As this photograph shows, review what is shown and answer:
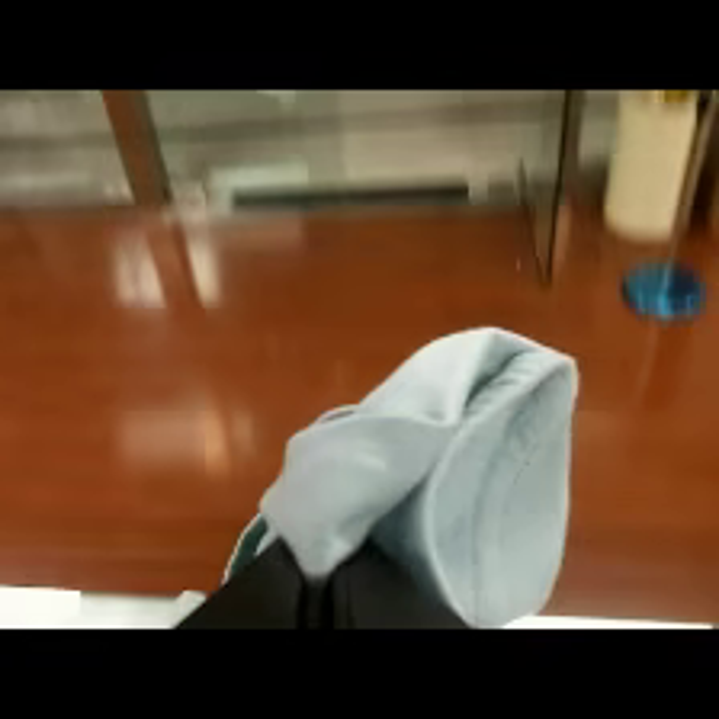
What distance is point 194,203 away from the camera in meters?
1.136

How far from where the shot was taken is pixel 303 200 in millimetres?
1117
